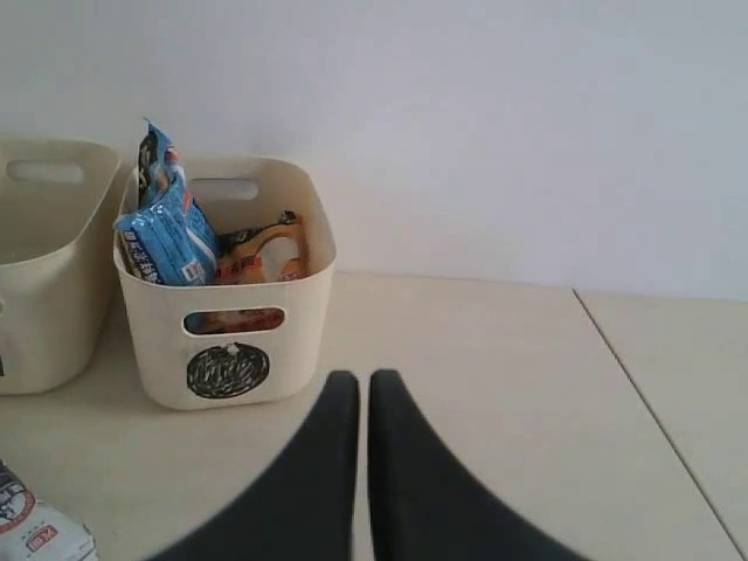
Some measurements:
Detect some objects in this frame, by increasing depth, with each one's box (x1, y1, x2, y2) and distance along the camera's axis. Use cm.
beige plastic bin: [115, 158, 335, 409]; 46.9 cm
blue snack bag: [115, 123, 217, 286]; 47.7 cm
orange snack bag: [193, 210, 307, 334]; 58.1 cm
beige plastic bin: [0, 138, 122, 394]; 64.6 cm

